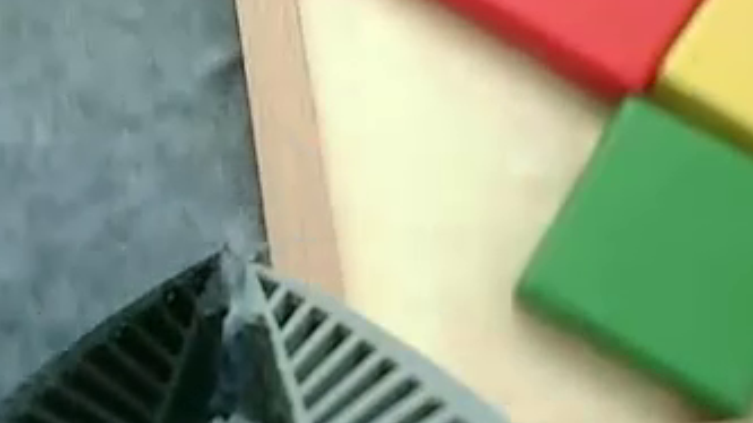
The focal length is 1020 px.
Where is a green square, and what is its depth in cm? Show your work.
Position in the image: (684, 252)
Opposite edges: (627, 357), (741, 152)
Size in pixels = √((741 - 627)² + (357 - 152)²) = 235 px
Real size ≈ 3.4 cm
Depth = focal length · real size / size in pixels = 1020 · 3.4 / 235 = 14.8 cm
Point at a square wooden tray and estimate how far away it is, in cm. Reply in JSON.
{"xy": [421, 150], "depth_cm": 16.0}
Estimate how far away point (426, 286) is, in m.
0.153
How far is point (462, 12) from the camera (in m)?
0.166
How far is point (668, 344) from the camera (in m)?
0.138
